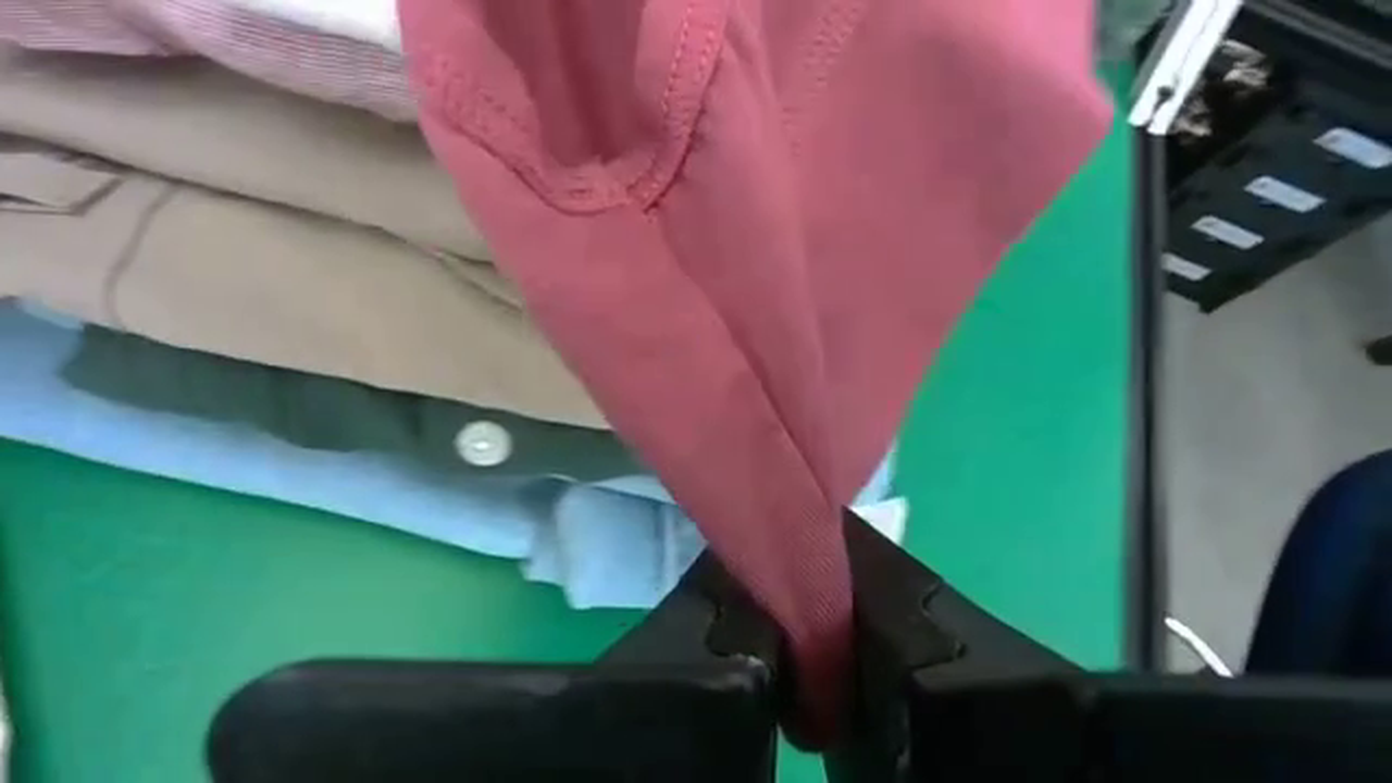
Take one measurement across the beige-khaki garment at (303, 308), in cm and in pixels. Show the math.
True span ≈ 3.4 cm
Opposite edges: (289, 366), (325, 218)
Span in the image = √((325 - 289)² + (366 - 218)²) = 152 px
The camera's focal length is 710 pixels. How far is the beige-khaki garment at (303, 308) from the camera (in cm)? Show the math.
Distance = focal length · true span / span in the image = 710 · 3.4 / 152 = 15.9 cm
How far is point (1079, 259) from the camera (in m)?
0.31
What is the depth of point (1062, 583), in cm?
24.7
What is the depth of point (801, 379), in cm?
7.3
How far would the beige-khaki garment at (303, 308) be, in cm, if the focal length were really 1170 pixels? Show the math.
Distance = focal length · true span / span in the image = 1170 · 3.4 / 152 = 26.2 cm
